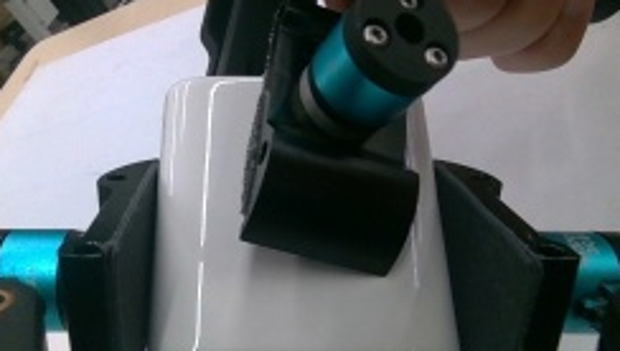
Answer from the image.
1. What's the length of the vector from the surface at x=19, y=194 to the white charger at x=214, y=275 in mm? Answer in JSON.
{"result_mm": 378}
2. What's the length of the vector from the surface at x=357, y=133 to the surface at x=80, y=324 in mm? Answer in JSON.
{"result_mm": 51}
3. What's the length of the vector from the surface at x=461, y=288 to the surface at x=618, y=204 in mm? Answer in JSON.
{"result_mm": 159}
